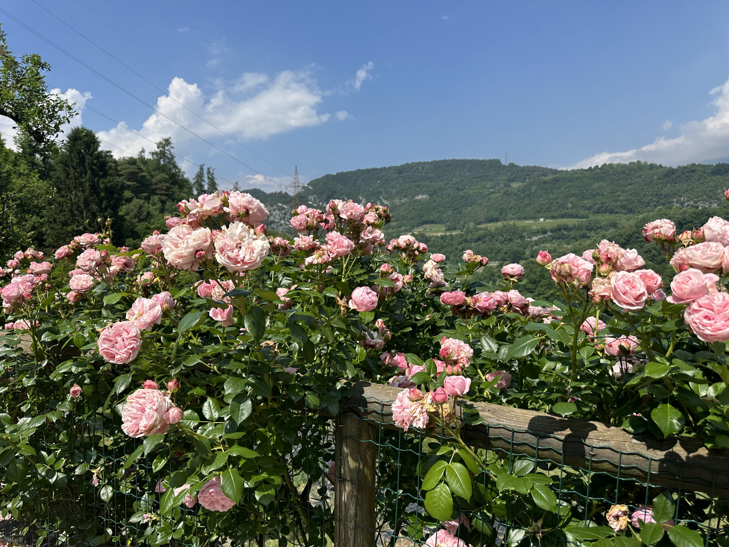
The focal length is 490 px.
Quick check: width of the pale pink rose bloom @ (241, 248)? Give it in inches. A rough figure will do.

About 4 in.

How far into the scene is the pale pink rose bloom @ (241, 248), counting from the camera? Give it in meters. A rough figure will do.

About 0.89 m.

